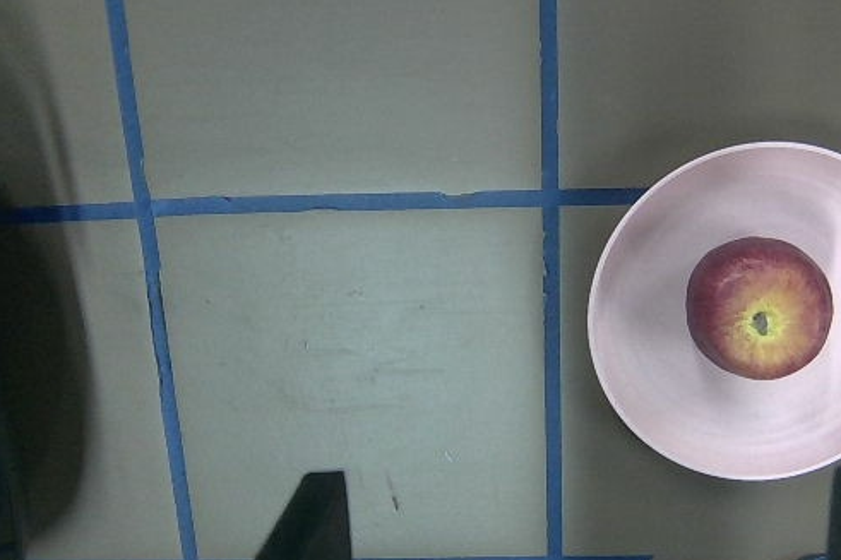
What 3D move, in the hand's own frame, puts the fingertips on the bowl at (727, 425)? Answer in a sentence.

Move the gripper 4.0 inches to the right, 4.3 inches down and 12.6 inches forward.

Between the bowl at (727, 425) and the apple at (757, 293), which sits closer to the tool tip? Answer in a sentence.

The apple is closer.

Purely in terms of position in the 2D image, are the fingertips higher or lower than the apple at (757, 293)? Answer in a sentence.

In the 2D image, the fingertips appear lower than the apple at (757, 293).

